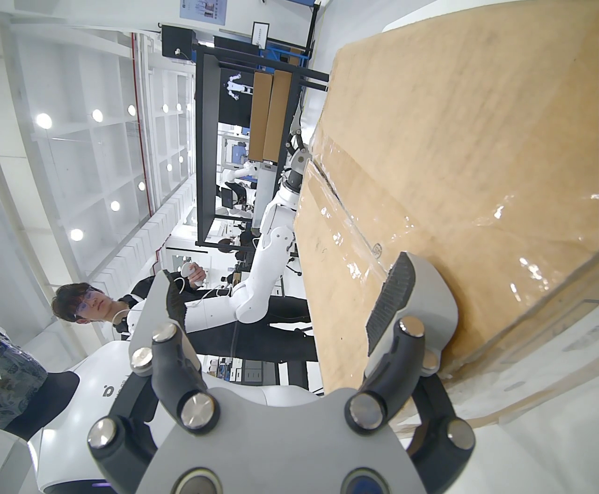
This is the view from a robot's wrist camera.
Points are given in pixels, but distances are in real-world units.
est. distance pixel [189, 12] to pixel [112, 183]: 125.4 inches
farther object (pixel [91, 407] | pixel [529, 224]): Pixel [91, 407]
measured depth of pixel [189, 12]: 102.2 inches
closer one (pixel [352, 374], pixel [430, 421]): Pixel [430, 421]
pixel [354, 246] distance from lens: 6.7 inches
